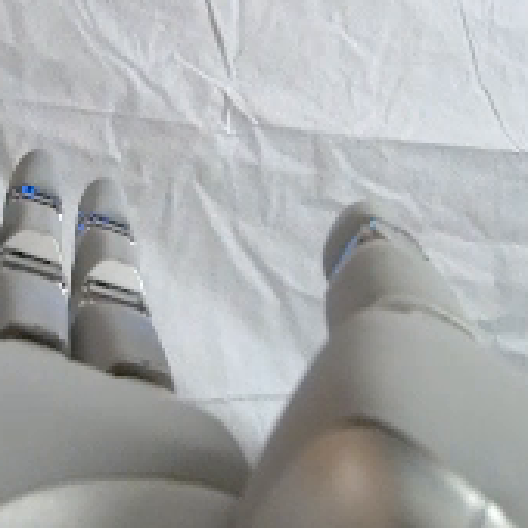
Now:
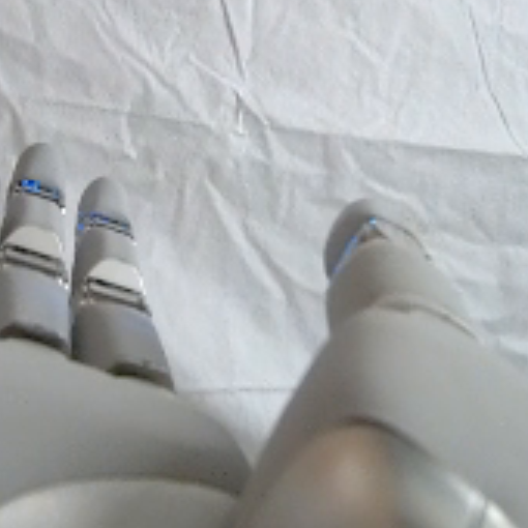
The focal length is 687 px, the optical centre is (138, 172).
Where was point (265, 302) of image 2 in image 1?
[257, 306]
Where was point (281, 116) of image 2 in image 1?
[269, 115]
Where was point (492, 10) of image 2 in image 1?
[481, 3]
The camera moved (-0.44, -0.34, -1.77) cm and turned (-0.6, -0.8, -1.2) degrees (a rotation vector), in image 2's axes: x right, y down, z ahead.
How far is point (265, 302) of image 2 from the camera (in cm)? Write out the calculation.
Match in image 1: (257, 306)
Lens distortion: small, but non-square pixels can throw off triangulation
Depth by eye ≈ 59.1 cm
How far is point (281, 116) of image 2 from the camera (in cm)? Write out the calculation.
Match in image 1: (269, 115)
Lens distortion: small
Without the rotation = (269, 115) rotated by (0.6, 0.8, 1.2) degrees = (280, 110)
Parallax in y = 110 − 116 = -6 px, too small to triangulate
Depth by eye ≈ 59.0 cm
